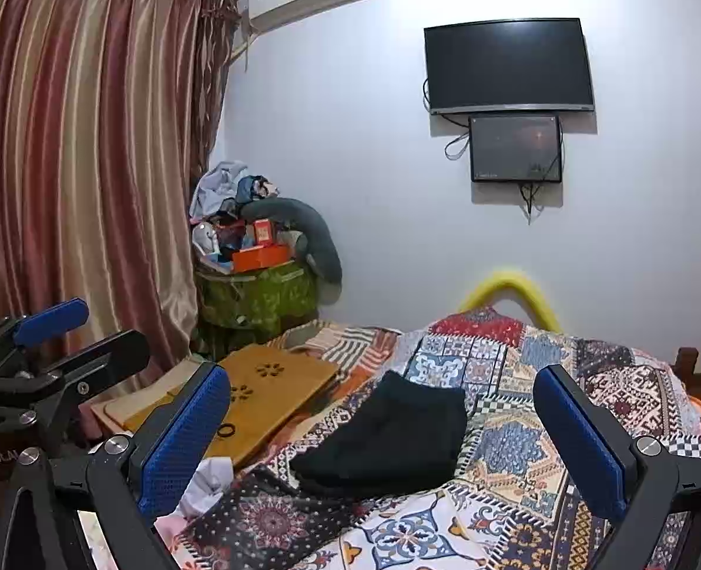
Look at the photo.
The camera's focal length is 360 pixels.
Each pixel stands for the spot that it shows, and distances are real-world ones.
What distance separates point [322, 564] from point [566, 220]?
Looks like 1.55 meters.
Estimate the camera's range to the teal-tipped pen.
I don't see a teal-tipped pen.
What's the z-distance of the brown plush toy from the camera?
I don't see any brown plush toy in this image.
